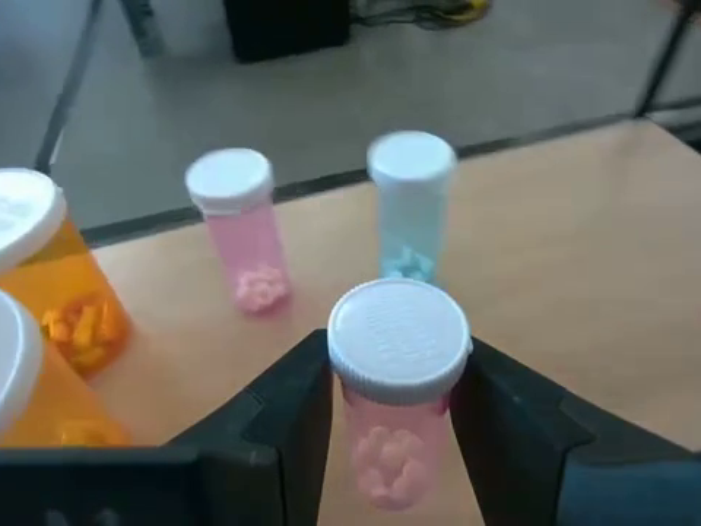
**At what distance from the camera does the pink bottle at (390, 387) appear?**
82mm or so.

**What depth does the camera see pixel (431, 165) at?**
Close to 149mm.

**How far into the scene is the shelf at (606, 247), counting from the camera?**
Close to 206mm.

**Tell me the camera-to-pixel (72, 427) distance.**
124mm from the camera.

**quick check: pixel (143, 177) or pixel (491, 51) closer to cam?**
Pixel (143, 177), I think.

